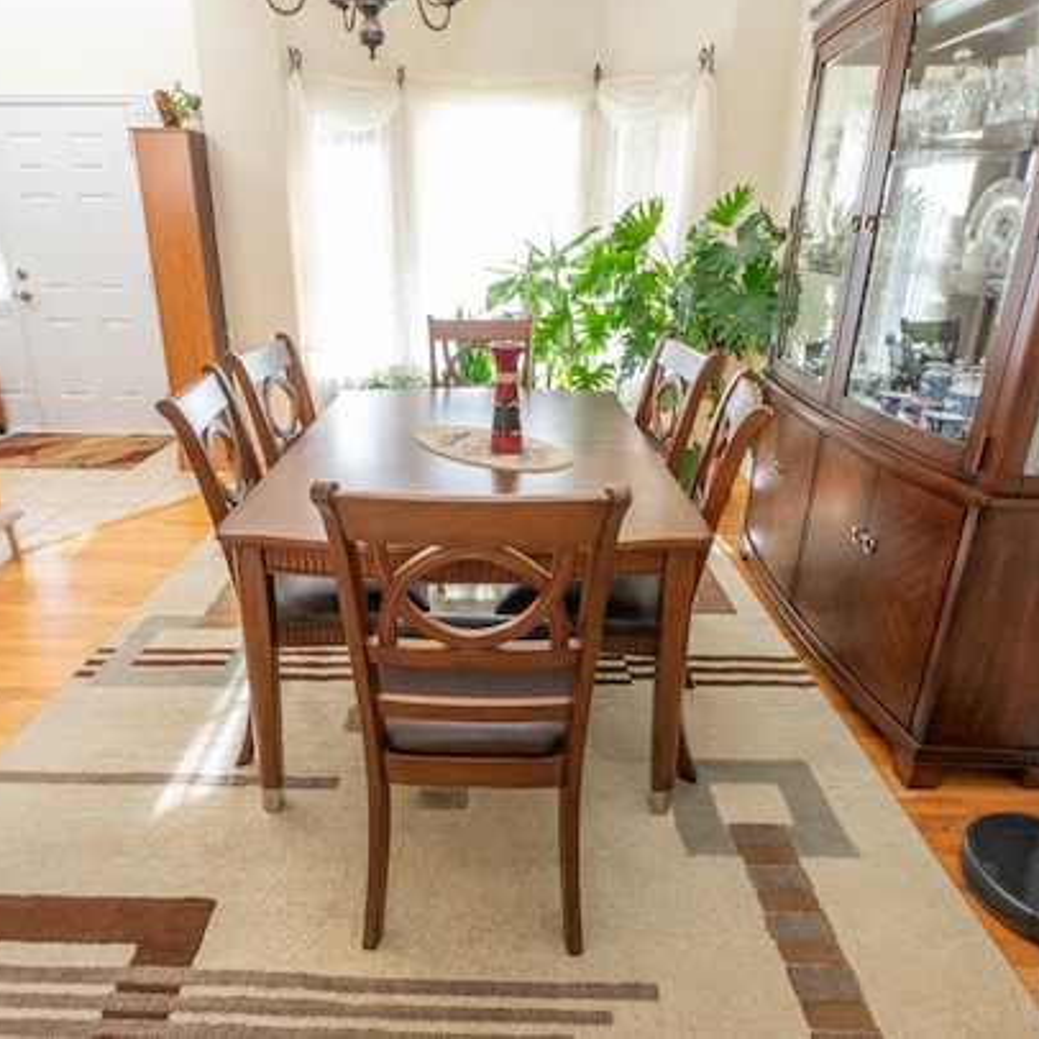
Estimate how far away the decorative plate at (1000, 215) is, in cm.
169.1
